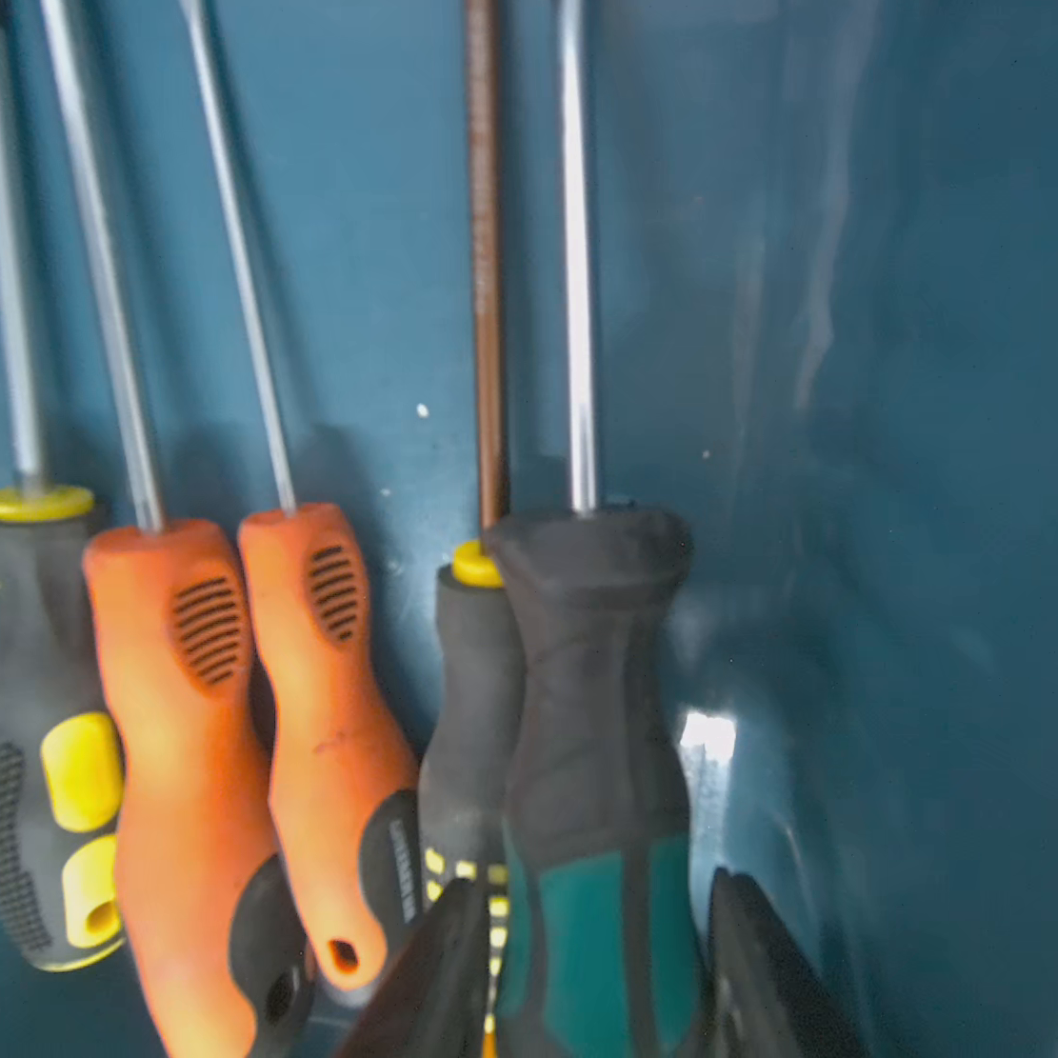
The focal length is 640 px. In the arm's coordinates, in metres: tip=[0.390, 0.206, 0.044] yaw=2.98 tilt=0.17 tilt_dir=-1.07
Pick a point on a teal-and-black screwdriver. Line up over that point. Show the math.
Teal-and-black screwdriver: pixel (593, 755)
Going straight down, the gripper lands at: (622, 751)
Error right in the image: about -0.001 m
Error up in the image: about 0.030 m
Image right, in the arm's axes = (cos(yaw), sin(yaw)) = (cos(2.98), sin(2.98)) = (-0.987, 0.161)
Image up, in the arm's axes = (-sin(yaw), cos(yaw)) = (-0.161, -0.987)
Move = error right * image right + error up * image up = -0.001 * (-0.987, 0.161) + 0.030 * (-0.161, -0.987) = (-0.004, -0.030) m
Target = tip + move = (0.390, 0.206) + (-0.004, -0.030) = (0.386, 0.176) m
Distance to move = sqrt((-0.004)^2 + (-0.030)^2) = 0.030 m
Already lined up (within 0.02 m)? 0.030 >= 0.02, so no
